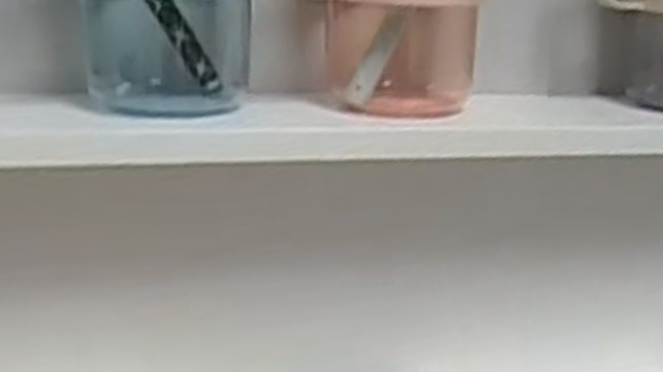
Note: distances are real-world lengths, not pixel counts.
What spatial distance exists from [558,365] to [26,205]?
13.66 inches

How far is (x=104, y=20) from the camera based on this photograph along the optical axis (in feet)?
1.687

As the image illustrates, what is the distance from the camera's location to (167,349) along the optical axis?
66.5 cm

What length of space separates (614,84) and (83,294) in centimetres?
34.5

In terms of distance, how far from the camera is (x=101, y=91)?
51.8 cm

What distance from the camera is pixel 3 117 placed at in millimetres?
514

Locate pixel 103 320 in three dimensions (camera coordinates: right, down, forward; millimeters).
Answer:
(-136, 82, 663)

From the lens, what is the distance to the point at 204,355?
2.187ft

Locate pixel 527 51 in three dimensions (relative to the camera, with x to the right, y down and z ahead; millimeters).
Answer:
(118, -81, 615)

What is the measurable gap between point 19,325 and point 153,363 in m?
0.080

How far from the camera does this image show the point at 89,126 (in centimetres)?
52.0

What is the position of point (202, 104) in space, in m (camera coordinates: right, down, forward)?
(-0.063, -0.041, 0.543)

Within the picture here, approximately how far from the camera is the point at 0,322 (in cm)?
64.6

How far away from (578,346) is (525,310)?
4.4 cm

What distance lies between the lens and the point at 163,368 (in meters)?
0.663

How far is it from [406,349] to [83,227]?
0.694ft

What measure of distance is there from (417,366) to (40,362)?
225 millimetres

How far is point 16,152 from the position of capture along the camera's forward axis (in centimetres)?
51.0
